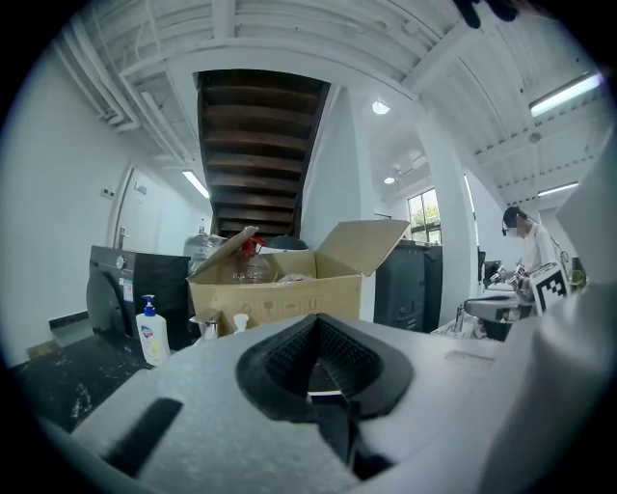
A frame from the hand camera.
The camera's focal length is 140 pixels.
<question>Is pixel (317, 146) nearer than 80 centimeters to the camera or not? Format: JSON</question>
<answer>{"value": false}</answer>
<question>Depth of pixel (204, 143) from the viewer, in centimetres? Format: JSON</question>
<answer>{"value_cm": 119.3}</answer>
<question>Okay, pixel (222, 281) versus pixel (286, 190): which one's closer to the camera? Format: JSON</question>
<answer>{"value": "pixel (222, 281)"}</answer>
